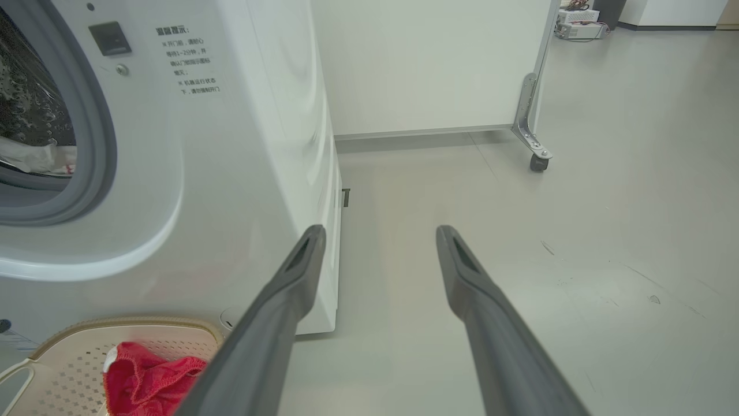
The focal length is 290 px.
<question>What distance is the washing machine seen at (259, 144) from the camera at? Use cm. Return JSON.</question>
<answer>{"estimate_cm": 23.0}</answer>
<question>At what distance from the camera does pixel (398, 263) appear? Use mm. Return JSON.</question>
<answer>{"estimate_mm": 569}</answer>
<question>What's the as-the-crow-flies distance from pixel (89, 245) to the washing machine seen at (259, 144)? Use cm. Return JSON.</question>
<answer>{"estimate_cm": 26.0}</answer>
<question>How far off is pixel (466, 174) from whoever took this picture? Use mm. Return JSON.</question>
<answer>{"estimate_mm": 794}</answer>
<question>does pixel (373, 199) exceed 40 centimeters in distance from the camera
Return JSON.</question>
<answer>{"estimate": true}</answer>
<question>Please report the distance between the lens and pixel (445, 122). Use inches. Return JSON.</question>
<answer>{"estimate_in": 33.9}</answer>
